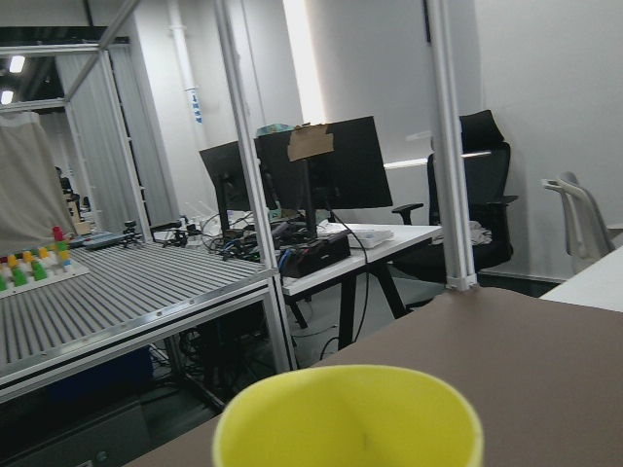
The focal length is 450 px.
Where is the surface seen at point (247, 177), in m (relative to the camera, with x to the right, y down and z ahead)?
(-0.168, -0.154, 1.186)

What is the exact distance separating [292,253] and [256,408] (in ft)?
3.917

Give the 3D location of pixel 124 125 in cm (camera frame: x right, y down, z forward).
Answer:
(-86.7, -51.3, 208.9)

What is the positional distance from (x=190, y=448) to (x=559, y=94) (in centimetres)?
247.4

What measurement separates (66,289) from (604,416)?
4.994 feet

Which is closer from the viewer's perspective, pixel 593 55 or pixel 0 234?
pixel 593 55

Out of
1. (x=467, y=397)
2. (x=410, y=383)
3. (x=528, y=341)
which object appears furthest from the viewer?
(x=528, y=341)

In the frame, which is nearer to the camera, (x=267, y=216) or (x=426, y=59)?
(x=426, y=59)

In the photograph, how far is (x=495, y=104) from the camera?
2.576 m

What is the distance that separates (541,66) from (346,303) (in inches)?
68.28

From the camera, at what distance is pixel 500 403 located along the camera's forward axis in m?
0.426

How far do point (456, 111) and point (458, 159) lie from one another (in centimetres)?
7.0

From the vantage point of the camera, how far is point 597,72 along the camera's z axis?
2.124 m

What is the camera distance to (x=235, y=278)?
118.8cm

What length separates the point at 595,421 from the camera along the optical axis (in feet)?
1.231

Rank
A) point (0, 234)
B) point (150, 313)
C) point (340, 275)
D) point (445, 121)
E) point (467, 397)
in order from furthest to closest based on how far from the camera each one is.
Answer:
point (0, 234)
point (340, 275)
point (150, 313)
point (445, 121)
point (467, 397)

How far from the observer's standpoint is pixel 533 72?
2.357 meters

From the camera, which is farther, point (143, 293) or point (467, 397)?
point (143, 293)

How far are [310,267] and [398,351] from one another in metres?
0.812

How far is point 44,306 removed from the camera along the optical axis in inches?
51.13

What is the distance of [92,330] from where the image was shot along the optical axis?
99.0 centimetres

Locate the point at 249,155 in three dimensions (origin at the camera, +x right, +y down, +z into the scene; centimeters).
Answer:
(-16.1, -21.0, 117.2)

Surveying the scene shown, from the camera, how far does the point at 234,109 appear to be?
1.163 meters
